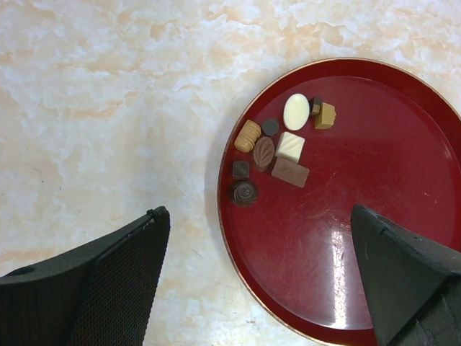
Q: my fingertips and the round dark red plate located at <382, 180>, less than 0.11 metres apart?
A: no
